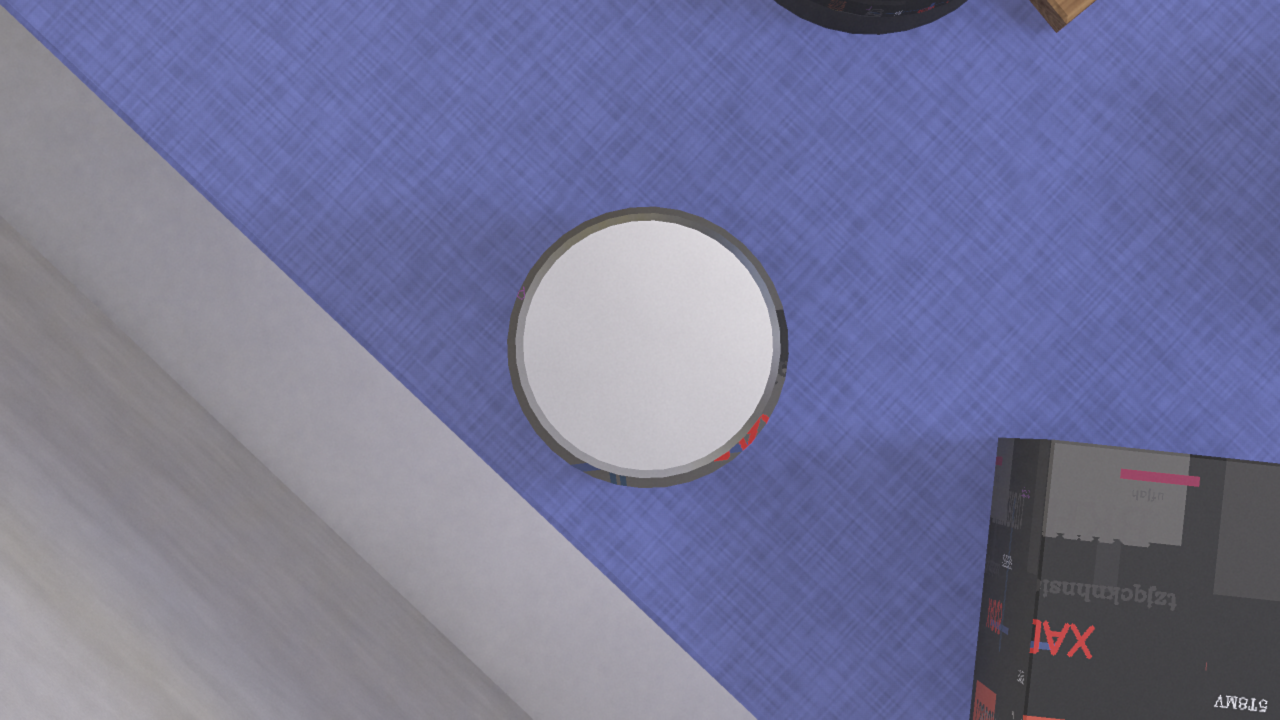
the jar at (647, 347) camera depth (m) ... 0.791
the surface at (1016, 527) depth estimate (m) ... 0.835
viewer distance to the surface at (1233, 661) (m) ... 0.780
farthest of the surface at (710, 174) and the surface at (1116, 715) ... surface at (710, 174)
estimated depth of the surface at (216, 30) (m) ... 0.903
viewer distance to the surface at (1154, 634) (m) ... 0.780
